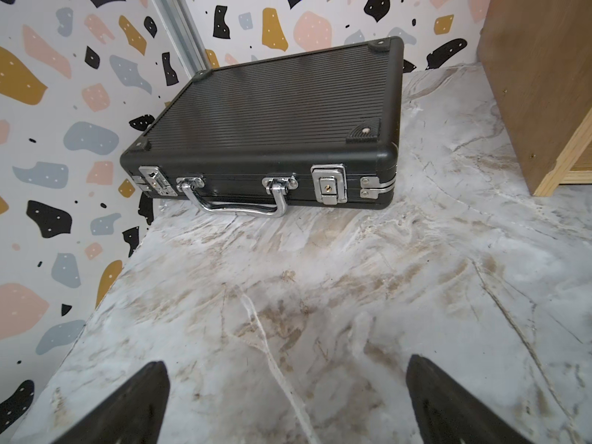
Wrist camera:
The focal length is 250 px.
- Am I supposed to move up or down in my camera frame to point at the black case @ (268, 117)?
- In the picture, up.
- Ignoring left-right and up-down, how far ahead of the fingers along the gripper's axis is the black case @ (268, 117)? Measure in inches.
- About 8.2 inches along the axis.
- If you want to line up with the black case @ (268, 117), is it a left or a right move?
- It's left for the black case @ (268, 117).
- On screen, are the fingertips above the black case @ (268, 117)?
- No.
